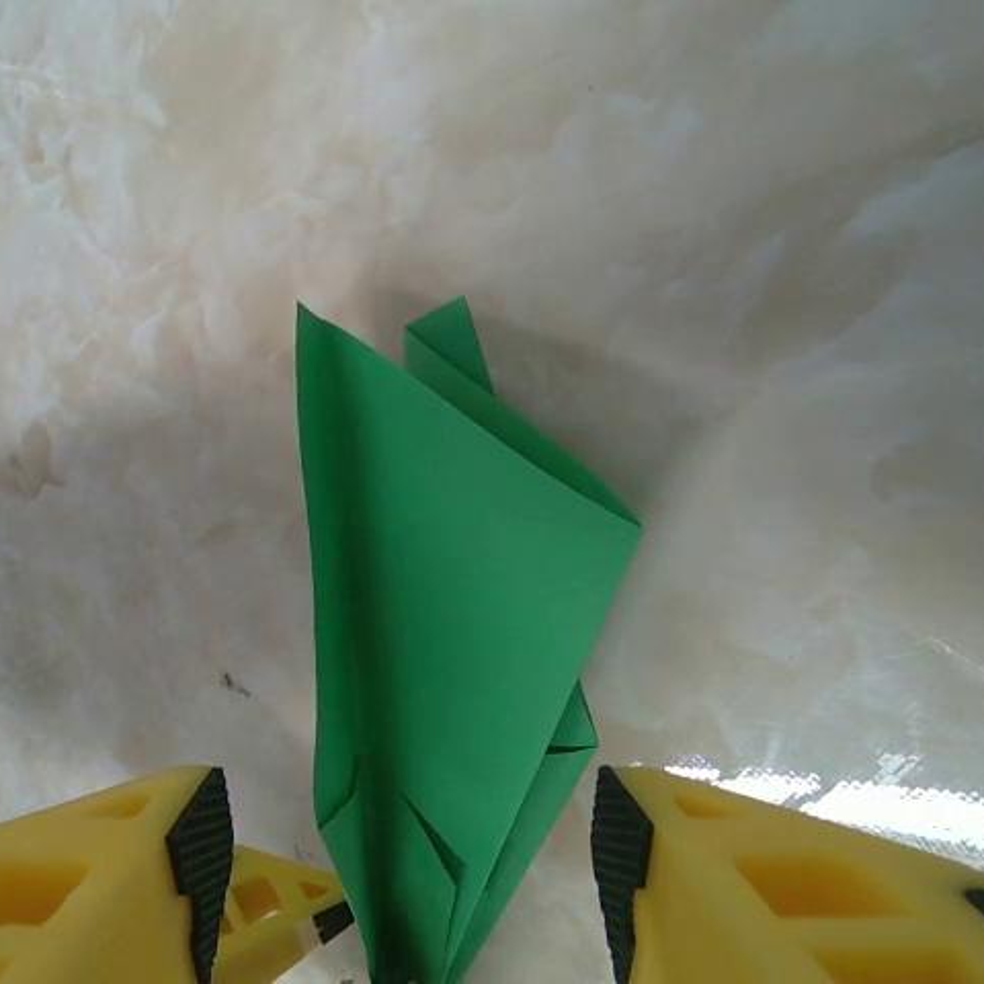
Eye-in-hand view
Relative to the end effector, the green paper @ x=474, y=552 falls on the right.
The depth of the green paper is 0.17 metres.
